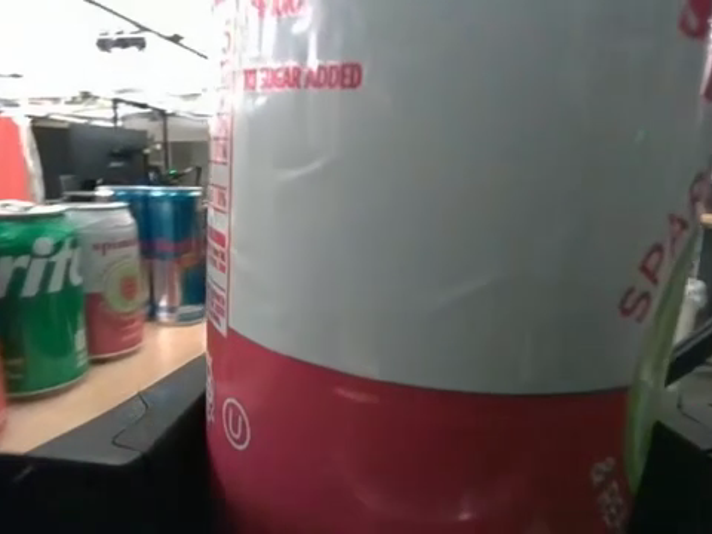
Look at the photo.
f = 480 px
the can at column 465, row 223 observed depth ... 4.9 centimeters
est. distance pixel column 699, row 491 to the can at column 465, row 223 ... 4.8 centimeters
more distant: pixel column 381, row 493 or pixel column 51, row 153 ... pixel column 51, row 153
